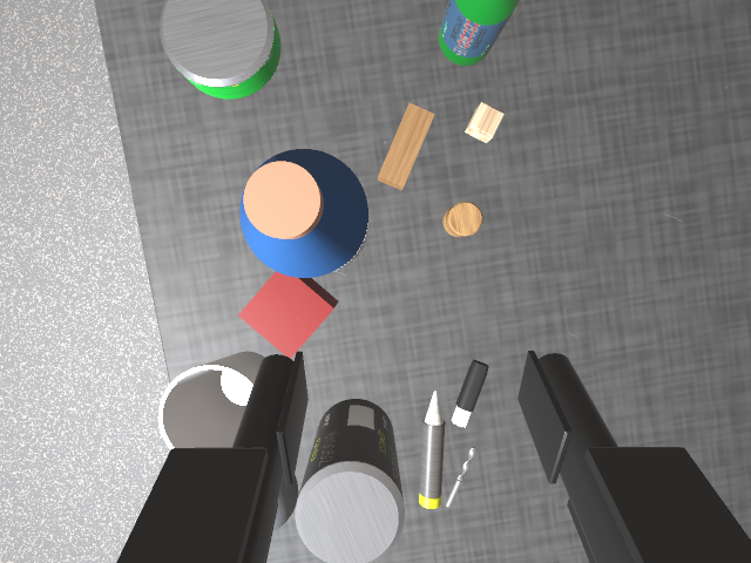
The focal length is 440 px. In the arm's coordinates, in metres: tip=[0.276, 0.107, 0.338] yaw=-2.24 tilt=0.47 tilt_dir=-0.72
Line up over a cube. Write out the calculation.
Cube: at (288, 311)
Where the gripper would land: (383, 295)
Offset right in the image ≈ -0.072 m
Offset up in the image ≈ -0.007 m
Image right, in the arm's axes = (cos(yaw), sin(yaw)) = (cos(-2.24), sin(-2.24)) = (-0.620, -0.784)
Image up, in the arm's axes = (-sin(yaw), cos(yaw)) = (0.784, -0.620)
Move = offset right * image right + offset up * image up = -0.072 * (-0.620, -0.784) + (-0.007) * (0.784, -0.620) = (0.039, 0.061) m
Goal = tip + move = (0.276, 0.107) + (0.039, 0.061) = (0.315, 0.168) m
Distance to move = sqrt(0.039^2 + 0.061^2) = 0.072 m
Lined up before moving (within 0.02 m)? 0.072 >= 0.02, so no
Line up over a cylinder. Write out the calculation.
Cylinder: at (462, 219)
Where the gripper would land: (383, 295)
Offset right in the image ≈ 0.062 m
Offset up in the image ≈ 0.060 m
Image right, in the arm's axes = (cos(yaw), sin(yaw)) = (cos(-2.24), sin(-2.24)) = (-0.620, -0.784)
Image up, in the arm's axes = (-sin(yaw), cos(yaw)) = (0.784, -0.620)
Move = offset right * image right + offset up * image up = 0.062 * (-0.620, -0.784) + 0.060 * (0.784, -0.620) = (0.009, -0.086) m
Goal = tip + move = (0.276, 0.107) + (0.009, -0.086) = (0.285, 0.021) m
Distance to move = sqrt(0.009^2 + (-0.086)^2) = 0.086 m
Lined up before moving (within 0.02 m)? 0.086 >= 0.02, so no
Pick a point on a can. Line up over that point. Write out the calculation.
Can: at (351, 486)
Where the gripper would land: (383, 295)
Offset right in the image ≈ -0.024 m
Offset up in the image ≈ -0.102 m
Image right, in the arm's axes = (cos(yaw), sin(yaw)) = (cos(-2.24), sin(-2.24)) = (-0.620, -0.784)
Image up, in the arm's axes = (-sin(yaw), cos(yaw)) = (0.784, -0.620)
Move = offset right * image right + offset up * image up = -0.024 * (-0.620, -0.784) + (-0.102) * (0.784, -0.620) = (-0.065, 0.082) m
Goal = tip + move = (0.276, 0.107) + (-0.065, 0.082) = (0.211, 0.189) m
Distance to move = sqrt((-0.065)^2 + 0.082^2) = 0.105 m
Lined up before moving (within 0.02 m)? 0.105 >= 0.02, so no
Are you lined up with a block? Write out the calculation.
Block: at (405, 147)
Where the gripper would land: (383, 295)
Offset right in the image ≈ 0.018 m
Offset up in the image ≈ 0.119 m
Image right, in the arm's axes = (cos(yaw), sin(yaw)) = (cos(-2.24), sin(-2.24)) = (-0.620, -0.784)
Image up, in the arm's axes = (-sin(yaw), cos(yaw)) = (0.784, -0.620)
Move = offset right * image right + offset up * image up = 0.018 * (-0.620, -0.784) + 0.119 * (0.784, -0.620) = (0.082, -0.088) m
Goal = tip + move = (0.276, 0.107) + (0.082, -0.088) = (0.358, 0.019) m
Distance to move = sqrt(0.082^2 + (-0.088)^2) = 0.120 m
Lined up (within 0.02 m)? 0.120 >= 0.02, so no
